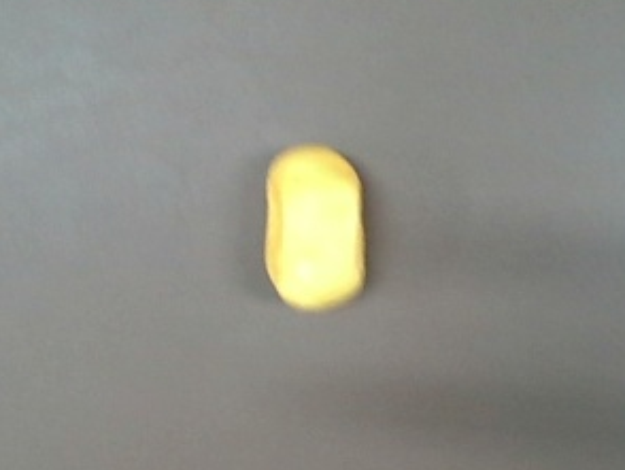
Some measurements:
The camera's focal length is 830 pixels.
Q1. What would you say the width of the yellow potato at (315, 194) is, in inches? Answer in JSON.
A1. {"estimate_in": 2.1}

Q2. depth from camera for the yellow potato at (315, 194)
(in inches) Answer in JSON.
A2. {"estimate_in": 17.2}

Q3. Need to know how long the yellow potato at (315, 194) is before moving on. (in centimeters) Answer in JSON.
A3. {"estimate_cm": 8.8}

